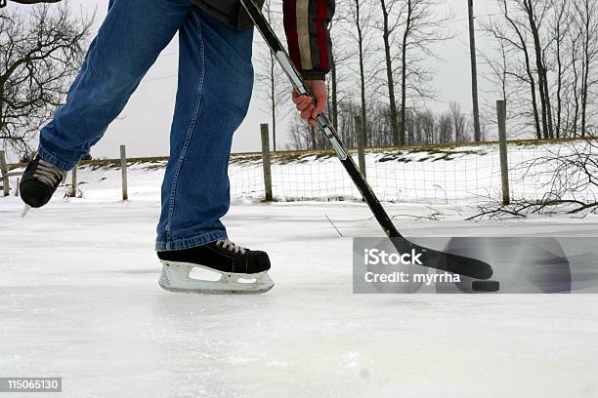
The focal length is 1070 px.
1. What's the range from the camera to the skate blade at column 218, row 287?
307.3 cm
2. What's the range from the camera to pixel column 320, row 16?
313.0 cm
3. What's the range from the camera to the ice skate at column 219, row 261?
312.2 cm
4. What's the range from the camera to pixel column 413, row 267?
314.8 cm
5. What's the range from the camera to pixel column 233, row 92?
318.3 cm
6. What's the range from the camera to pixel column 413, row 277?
308.6 cm
